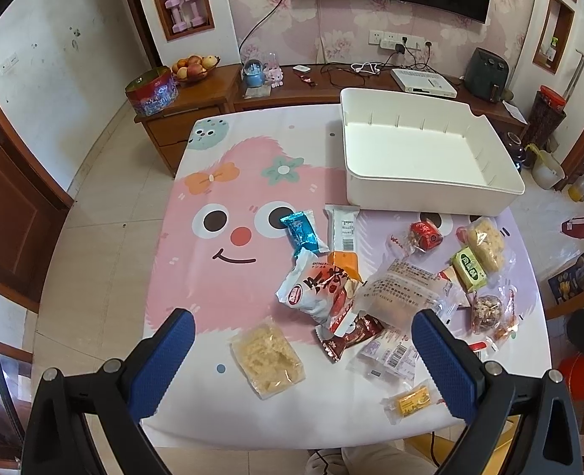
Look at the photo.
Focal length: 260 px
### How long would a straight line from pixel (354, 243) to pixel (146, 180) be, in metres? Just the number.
1.563

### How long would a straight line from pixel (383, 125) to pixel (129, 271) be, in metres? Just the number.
1.314

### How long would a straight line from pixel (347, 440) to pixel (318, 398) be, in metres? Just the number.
0.071

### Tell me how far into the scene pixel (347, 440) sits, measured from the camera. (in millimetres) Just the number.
247

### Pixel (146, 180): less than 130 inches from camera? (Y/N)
Y

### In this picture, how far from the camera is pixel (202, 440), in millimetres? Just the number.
256

